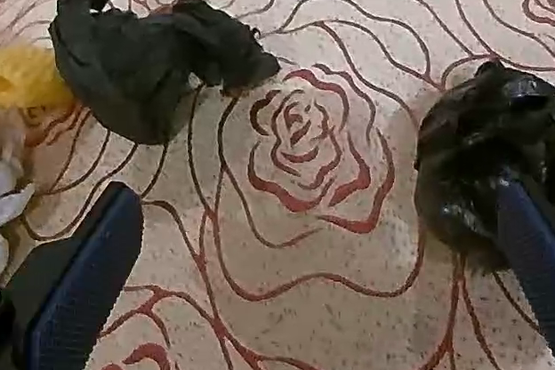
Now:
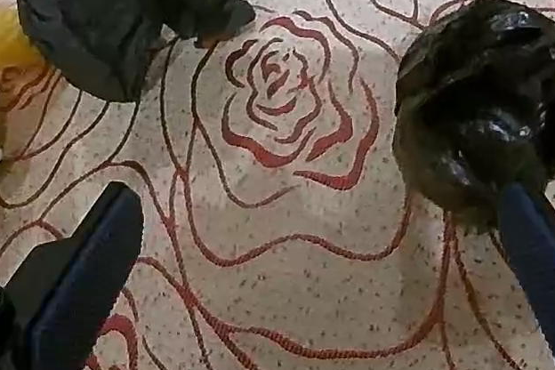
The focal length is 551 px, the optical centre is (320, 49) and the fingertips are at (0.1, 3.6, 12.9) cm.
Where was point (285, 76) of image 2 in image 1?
[307, 125]
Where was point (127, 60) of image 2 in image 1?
[159, 106]
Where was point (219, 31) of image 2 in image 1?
[244, 81]
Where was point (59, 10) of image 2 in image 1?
[97, 57]
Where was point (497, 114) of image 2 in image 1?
[506, 170]
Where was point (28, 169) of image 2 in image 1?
[58, 203]
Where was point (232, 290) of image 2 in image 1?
[260, 322]
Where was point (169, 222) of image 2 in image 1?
[199, 258]
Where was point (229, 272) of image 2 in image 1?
[256, 306]
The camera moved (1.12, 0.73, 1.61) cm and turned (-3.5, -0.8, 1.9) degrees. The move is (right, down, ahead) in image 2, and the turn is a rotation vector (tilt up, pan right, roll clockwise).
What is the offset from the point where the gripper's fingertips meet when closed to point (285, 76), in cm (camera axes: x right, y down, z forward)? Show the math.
Match in image 1: (307, 125)
Lens distortion: small
Corrected for the turn = (307, 125) rotated by (3.5, 0.8, -1.9) degrees = (317, 91)
Shift in x = 317 - 285 = 32 px
Pixels from centre = 317 - 320 = -3 px
Depth = (focal length · move right - pixels from centre · move ahead) / shift = (551 · 1.12 - (-3) · 1.61) / 32 = (617.12 - (-4.83)) / 32 = 621.95 / 32 = 19.4 cm
Right of the camera = (x - centre x) · depth / focal length = (285 - 320) · 19.4 / 551 = -1.2 cm
Down from the camera = (y - centre y) · depth / focal length = (76 - 49) · 19.4 / 551 = 1.0 cm
Offset = (right, down, depth) - fingertips = (-1.2, 1.0, 19.4) - (0.1, 3.6, 12.9) = (-1.3, -2.6, 6.5) cm
Would closing now pinch that exact spot? no
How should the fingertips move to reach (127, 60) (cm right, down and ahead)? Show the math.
Match in image 1: (159, 106)
Lens distortion: too large to triangulate
Estimated depth ≈ 18.9 cm
Right of the camera ≈ -6.9 cm
Down from the camera ≈ 0.4 cm
Offset = (right, down, depth) - fingertips = (-6.9, 0.4, 18.9) - (0.1, 3.6, 12.9) = (-7.0, -3.2, 6.0) cm
Would closing now pinch that exact spot? no
